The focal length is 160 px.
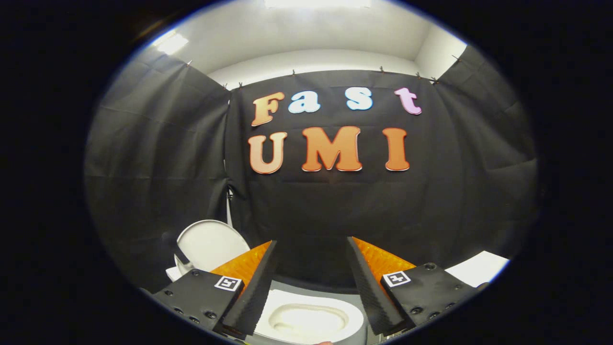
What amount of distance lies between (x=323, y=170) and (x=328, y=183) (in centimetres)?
9.9

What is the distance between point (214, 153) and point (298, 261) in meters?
1.256

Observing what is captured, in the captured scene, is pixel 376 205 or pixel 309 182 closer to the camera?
pixel 376 205

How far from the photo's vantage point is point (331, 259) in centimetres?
101.3

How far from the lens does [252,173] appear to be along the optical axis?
3.986 feet

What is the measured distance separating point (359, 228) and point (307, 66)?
1703 mm

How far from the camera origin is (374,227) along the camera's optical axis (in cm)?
93.1

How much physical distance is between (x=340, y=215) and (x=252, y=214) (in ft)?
2.513

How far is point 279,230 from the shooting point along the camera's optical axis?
114.2 cm

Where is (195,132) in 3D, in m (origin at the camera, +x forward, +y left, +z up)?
(0.922, 0.895, 0.415)

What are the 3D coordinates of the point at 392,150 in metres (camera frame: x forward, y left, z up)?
(0.909, -0.526, 0.209)

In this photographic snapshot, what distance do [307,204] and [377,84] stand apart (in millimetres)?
1194

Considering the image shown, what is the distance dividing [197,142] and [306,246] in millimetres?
1243

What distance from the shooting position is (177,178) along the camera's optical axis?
785 millimetres

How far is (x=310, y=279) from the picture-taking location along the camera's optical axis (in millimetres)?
1078

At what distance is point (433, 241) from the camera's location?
79.5 centimetres

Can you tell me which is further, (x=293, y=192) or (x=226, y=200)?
(x=226, y=200)

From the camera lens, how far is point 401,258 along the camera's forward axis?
2.831ft

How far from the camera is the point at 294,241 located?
1100 mm

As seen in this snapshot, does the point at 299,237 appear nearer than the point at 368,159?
No

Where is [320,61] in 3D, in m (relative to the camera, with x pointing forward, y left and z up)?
(1.143, -0.088, 1.345)
